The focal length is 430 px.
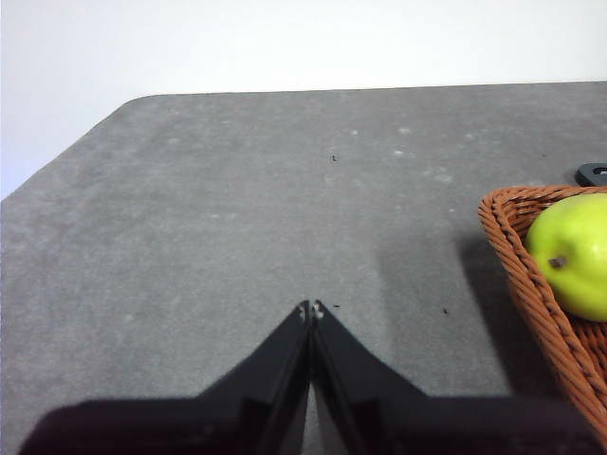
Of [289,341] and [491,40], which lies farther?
[491,40]

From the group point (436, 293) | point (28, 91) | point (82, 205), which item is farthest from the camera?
point (28, 91)

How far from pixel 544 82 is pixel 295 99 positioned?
16.42 inches

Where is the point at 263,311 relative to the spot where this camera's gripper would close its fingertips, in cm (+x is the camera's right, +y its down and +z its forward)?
(-3.3, 3.1, 16.5)

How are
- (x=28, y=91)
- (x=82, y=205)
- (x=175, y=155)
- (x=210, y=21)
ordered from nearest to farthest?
(x=82, y=205) → (x=175, y=155) → (x=210, y=21) → (x=28, y=91)

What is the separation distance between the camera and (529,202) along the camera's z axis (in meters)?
0.293

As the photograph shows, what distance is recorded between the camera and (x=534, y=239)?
249 millimetres

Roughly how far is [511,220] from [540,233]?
0.042m

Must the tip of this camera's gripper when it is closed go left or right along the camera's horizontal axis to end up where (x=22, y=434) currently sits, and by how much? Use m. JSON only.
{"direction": "left", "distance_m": 0.153}

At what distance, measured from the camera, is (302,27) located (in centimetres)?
68.2

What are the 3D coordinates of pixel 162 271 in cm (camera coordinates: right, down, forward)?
(-11.6, 3.4, 33.8)

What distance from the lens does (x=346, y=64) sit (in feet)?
2.339

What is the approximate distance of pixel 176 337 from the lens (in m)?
0.280

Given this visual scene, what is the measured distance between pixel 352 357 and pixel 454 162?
1.408 feet

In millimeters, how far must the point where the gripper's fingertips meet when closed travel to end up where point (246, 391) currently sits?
54

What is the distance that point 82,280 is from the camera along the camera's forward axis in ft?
1.095

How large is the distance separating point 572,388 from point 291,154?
1.313ft

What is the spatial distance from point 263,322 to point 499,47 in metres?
0.637

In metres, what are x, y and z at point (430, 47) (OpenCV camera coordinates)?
(0.193, -0.292, 0.699)

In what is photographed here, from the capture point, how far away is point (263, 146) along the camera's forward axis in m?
0.542

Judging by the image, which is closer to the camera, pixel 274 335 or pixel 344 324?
pixel 274 335

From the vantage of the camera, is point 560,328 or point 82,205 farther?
point 82,205

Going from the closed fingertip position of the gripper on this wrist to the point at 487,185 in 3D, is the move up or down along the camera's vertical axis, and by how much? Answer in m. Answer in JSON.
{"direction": "up", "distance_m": 0.070}

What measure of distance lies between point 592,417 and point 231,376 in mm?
148

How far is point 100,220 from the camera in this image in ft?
1.335

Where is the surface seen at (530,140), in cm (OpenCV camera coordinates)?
(26.6, -10.6, 52.4)

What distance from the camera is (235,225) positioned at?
0.390 metres
